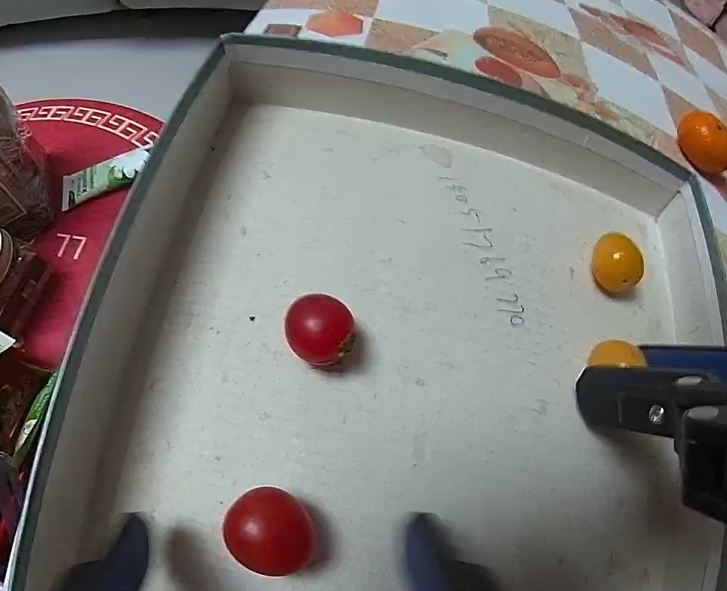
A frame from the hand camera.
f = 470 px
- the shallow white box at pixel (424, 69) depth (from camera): 171mm
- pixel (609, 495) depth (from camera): 136mm
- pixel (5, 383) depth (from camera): 265mm
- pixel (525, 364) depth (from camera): 151mm
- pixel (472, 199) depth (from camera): 179mm
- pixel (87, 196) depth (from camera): 386mm
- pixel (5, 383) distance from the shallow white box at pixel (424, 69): 333mm
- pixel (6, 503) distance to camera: 197mm
